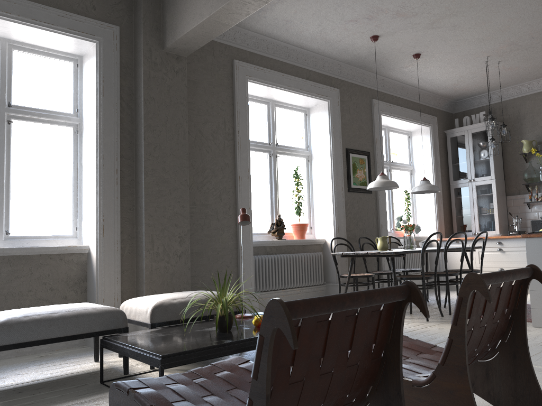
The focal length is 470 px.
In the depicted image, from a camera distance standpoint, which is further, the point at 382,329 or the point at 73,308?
the point at 73,308

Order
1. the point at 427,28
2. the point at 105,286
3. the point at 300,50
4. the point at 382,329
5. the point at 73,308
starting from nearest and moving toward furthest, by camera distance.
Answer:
1. the point at 382,329
2. the point at 73,308
3. the point at 105,286
4. the point at 427,28
5. the point at 300,50

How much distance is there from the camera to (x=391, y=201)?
7757mm

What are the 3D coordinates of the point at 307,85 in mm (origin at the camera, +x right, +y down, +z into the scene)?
(216, -1530, 6117)

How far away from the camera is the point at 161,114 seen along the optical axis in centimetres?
450

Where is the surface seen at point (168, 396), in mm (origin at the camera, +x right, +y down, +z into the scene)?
(-398, 628, 1523)

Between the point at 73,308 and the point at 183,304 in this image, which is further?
the point at 183,304

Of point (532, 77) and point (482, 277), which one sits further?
point (532, 77)

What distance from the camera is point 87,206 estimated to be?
4360mm

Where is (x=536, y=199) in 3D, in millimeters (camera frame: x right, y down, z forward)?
(3870, -63, 7383)

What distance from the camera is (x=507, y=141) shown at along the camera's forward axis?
7.89 metres

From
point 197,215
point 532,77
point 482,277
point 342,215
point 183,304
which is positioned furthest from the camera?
point 532,77

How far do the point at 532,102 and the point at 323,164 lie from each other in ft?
12.6

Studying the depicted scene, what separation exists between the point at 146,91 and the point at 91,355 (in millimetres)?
2382

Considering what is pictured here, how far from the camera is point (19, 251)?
154 inches

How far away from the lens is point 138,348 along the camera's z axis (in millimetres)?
2603

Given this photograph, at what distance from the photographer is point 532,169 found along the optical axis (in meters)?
7.38

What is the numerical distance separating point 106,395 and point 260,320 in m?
1.01

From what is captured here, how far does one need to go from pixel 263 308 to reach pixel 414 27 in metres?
3.75

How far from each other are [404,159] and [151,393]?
44.6ft

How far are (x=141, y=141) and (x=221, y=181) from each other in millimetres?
1034

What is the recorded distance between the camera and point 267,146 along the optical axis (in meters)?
6.08

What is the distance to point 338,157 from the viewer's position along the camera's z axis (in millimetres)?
6383
